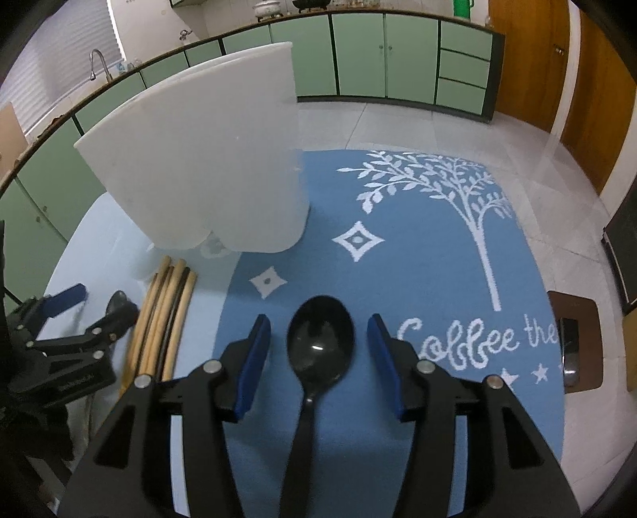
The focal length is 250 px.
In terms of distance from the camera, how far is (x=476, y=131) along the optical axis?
1.230m

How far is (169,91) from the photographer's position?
0.065m

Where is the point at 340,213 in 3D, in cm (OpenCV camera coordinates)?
(1.6, -3.5, 17.8)

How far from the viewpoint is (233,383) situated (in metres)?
0.072

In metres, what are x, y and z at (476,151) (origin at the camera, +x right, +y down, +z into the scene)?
(0.899, -0.627, 1.083)

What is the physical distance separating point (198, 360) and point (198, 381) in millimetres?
70

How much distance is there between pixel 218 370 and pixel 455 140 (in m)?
1.561

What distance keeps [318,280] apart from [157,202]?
0.118 meters

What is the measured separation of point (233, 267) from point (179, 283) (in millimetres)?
43

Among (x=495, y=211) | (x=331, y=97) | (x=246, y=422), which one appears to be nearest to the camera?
(x=246, y=422)

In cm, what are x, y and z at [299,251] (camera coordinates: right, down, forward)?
(-1.3, -0.6, 16.2)

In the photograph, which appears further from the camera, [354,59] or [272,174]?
[354,59]

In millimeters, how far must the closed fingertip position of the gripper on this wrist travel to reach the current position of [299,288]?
29

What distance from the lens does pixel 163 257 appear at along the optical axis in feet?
0.566

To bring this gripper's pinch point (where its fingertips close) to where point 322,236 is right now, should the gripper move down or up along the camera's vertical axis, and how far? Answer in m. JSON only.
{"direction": "up", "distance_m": 0.053}

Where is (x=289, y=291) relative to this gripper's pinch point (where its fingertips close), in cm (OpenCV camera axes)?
(-1.9, -1.8, 1.7)

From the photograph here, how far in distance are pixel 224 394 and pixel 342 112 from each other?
68.77 inches

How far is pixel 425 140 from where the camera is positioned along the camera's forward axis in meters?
1.160

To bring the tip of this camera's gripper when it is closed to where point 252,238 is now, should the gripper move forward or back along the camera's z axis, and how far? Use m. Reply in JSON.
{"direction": "forward", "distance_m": 0.022}

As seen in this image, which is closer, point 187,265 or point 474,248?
point 474,248

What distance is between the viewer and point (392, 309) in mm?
132

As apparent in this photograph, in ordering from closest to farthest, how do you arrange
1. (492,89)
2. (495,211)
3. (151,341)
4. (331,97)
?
1. (151,341)
2. (495,211)
3. (492,89)
4. (331,97)

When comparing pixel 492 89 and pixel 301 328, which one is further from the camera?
pixel 492 89

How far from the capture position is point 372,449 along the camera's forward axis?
90mm

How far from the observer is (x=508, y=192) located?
881 mm

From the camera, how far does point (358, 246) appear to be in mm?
159

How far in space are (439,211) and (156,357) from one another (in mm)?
226
